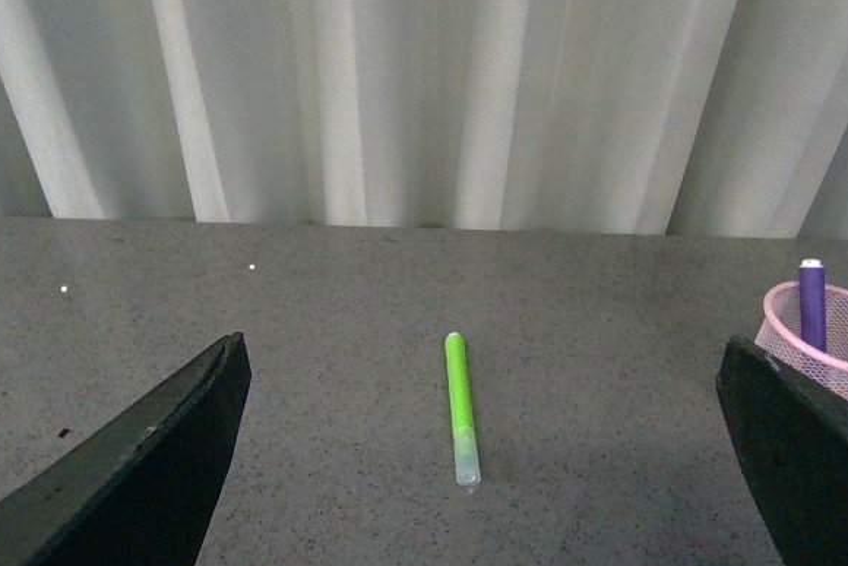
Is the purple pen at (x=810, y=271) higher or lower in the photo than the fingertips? higher
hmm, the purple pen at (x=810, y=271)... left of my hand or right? right
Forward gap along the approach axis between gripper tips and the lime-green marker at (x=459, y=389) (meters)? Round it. about 0.24 meters
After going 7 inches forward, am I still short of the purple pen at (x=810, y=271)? yes
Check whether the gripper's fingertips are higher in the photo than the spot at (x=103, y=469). yes
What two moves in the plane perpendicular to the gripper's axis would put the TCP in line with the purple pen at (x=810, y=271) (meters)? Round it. 0.26 meters right / 0.16 meters down
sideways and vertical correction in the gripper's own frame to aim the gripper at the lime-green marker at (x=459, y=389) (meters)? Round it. 0.02 meters right / 0.25 meters down
